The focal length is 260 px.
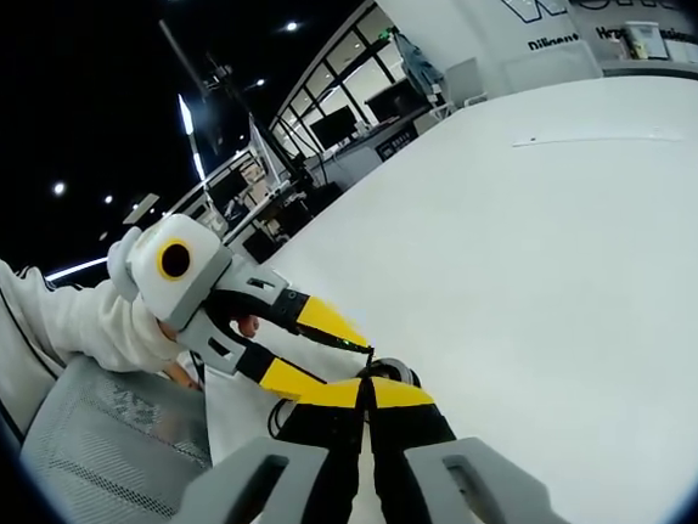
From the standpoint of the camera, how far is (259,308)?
16.4cm

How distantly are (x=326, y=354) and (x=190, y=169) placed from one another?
5.366 metres

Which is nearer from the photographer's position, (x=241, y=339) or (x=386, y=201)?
(x=241, y=339)

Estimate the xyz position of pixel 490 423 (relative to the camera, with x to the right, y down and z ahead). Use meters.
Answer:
(0.069, 0.081, 0.095)

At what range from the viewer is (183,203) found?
4445mm

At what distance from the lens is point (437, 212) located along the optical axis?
11.87 inches

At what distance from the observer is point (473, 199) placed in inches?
10.66

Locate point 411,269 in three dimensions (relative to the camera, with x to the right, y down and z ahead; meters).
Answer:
(0.060, 0.007, 0.243)

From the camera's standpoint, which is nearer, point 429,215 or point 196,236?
point 196,236

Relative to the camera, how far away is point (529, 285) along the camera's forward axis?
14.3 cm

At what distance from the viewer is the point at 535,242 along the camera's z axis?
164 millimetres

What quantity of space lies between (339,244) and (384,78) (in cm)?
369.6

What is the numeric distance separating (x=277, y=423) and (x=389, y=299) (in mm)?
147

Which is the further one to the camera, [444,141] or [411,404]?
[444,141]

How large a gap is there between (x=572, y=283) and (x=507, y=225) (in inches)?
3.77

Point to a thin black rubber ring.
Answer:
(372,362)

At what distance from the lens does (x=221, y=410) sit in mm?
231

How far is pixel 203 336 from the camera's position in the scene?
155mm
